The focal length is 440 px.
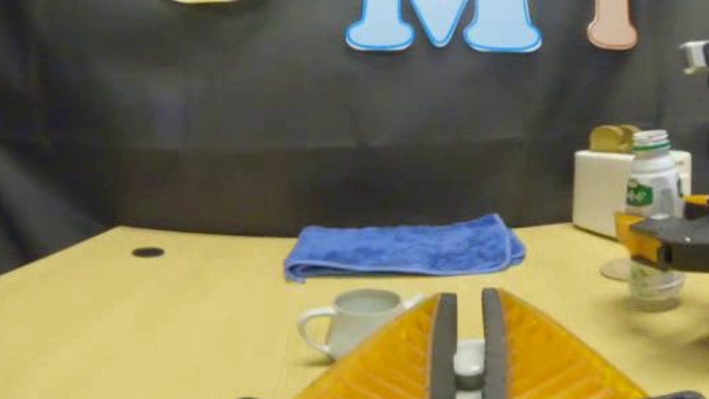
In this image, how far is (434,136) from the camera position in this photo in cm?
77.2

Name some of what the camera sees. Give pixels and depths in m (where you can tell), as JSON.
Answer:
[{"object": "small white teapot lid", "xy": [469, 361]}, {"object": "round coaster", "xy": [616, 270], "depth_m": 0.521}, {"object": "wooden table", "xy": [135, 347]}, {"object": "blue towel", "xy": [405, 246], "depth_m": 0.654}]

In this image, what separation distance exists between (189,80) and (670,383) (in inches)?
33.97

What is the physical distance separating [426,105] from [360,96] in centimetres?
12.3

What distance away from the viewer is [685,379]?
0.256 metres

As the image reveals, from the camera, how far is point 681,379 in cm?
25.9

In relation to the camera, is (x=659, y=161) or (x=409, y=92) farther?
(x=409, y=92)

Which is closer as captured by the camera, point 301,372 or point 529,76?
point 301,372

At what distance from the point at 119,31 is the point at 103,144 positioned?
0.256 m

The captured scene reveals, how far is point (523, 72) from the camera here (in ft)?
2.457

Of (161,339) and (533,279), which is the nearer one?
(161,339)

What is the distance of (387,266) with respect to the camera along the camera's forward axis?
0.613 m

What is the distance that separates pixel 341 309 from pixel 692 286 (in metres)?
0.427

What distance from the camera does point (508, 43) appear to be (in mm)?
735

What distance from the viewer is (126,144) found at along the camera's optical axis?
0.777 metres

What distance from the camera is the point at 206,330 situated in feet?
1.480

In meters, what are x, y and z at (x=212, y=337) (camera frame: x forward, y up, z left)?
(0.437, -0.176, 0.162)

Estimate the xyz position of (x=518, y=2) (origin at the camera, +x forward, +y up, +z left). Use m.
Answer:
(0.719, 0.440, -0.314)
